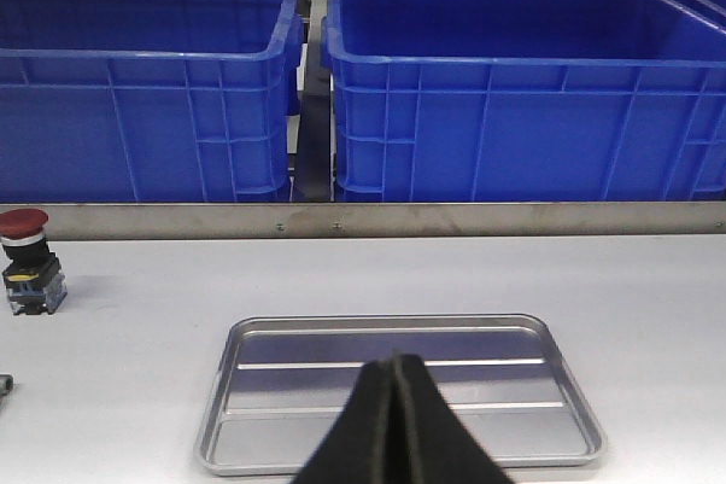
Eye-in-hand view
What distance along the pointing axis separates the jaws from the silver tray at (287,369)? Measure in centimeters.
25.4 cm.
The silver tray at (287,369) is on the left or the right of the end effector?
Left.
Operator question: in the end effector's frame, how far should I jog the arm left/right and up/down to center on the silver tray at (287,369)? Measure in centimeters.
7.0 cm to the left, 15.6 cm down.
